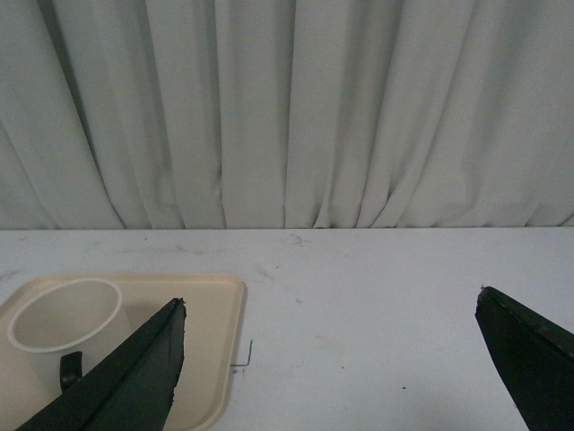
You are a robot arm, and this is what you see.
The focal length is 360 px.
Where is the mug left-right relative to the gripper fingers, and how far?
=> It comes to 219 millimetres to the left.
Per the end effector's camera, does it need to go up or down to point at the mug?
=> The answer is down.
How far does the hand have to reach forward to get level with the mug?
=> It's 184 millimetres.
